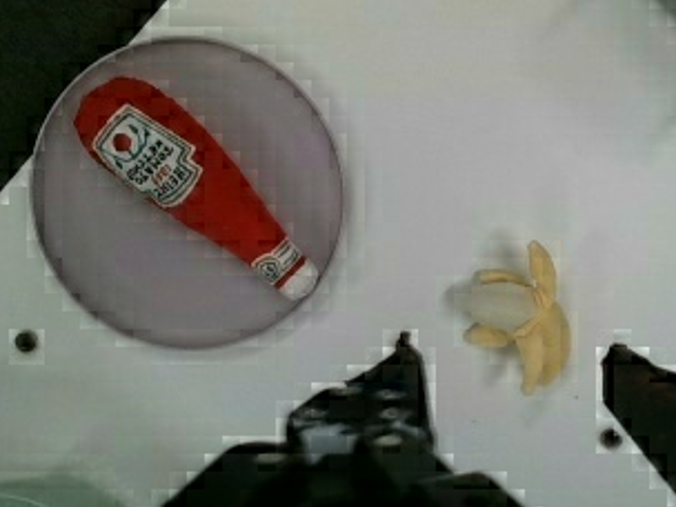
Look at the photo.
The bare white table at <523, 125> — depth? Reply in plain English.
Answer:
Relative to the camera, the bare white table at <523, 125> sits at a depth of 0.566 meters.
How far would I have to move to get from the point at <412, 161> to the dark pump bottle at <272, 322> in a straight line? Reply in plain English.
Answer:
The camera can't see the dark pump bottle from here.
how far away is the banana from the camera in this shot
Reply in plain English.
Answer:
Looking through the camera, the banana is about 0.557 meters away.
Where in the image can you see a red ketchup bottle?
Answer:
<194, 192>
